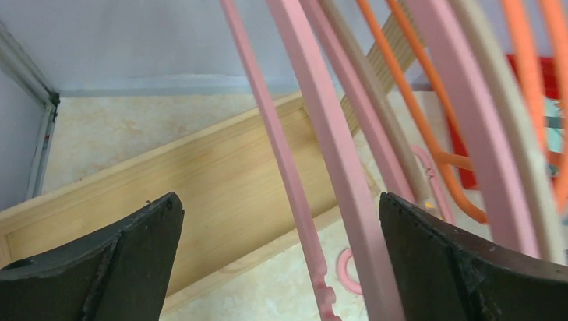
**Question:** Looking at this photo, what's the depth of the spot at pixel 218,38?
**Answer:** Approximately 59.1 cm.

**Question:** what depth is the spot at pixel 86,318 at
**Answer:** Looks like 7.7 cm.

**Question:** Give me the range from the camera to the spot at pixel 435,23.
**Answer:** About 14.5 cm.

